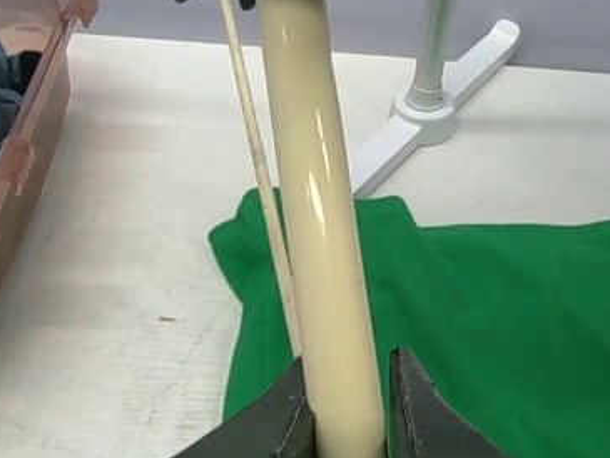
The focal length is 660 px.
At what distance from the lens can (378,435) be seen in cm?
10.1

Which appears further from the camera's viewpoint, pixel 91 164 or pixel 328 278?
pixel 91 164

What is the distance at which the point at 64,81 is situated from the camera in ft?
1.771

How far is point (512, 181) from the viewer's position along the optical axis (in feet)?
1.798

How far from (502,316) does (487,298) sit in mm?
18

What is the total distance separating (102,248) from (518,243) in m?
0.308

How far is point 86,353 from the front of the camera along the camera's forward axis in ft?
1.416

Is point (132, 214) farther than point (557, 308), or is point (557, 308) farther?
point (132, 214)

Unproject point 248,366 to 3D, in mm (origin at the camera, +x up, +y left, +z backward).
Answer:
(-84, 34, -402)

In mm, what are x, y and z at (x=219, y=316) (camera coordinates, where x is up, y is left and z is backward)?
(-60, 56, -450)

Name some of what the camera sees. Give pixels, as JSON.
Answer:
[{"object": "hanger", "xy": [325, 209]}]

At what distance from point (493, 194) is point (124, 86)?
355 millimetres

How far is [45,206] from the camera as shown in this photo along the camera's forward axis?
0.530 m

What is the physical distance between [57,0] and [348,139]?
25.4 centimetres

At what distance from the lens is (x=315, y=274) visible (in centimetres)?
10.6

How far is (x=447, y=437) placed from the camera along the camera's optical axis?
8.7 cm

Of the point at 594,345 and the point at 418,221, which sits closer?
the point at 594,345

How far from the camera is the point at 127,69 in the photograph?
26.19 inches
